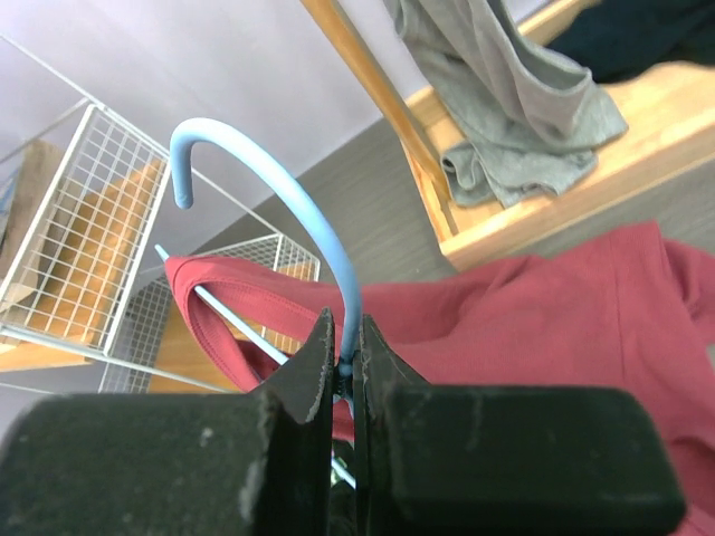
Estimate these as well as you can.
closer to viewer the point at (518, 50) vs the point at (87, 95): The point at (518, 50).
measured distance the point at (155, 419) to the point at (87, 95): 408 millimetres.
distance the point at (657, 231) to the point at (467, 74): 225 millimetres.
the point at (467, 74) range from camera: 430 millimetres.
